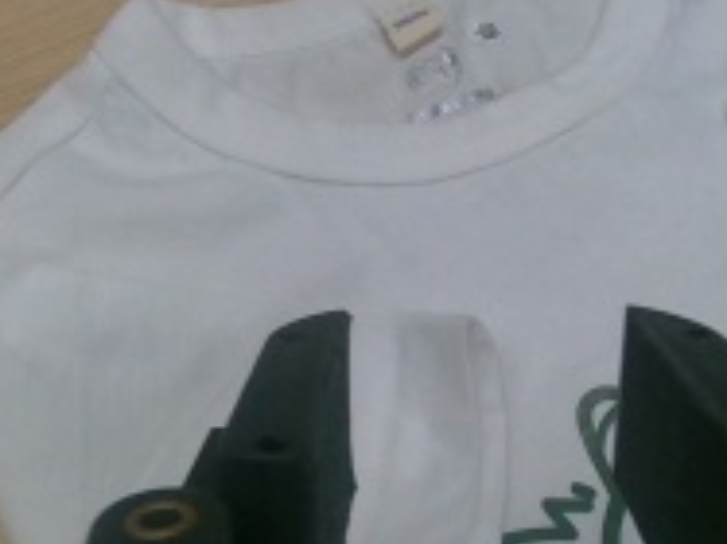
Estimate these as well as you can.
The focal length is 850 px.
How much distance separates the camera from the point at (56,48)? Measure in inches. Somewhere near 8.4 in.
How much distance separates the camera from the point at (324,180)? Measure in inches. Somewhere near 7.9 in.
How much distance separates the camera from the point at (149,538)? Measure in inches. Somewhere near 2.6 in.
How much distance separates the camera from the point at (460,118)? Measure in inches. Somewhere near 8.3 in.
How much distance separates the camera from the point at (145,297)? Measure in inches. Somewhere near 7.3 in.
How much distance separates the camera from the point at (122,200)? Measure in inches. Somewhere near 7.7 in.
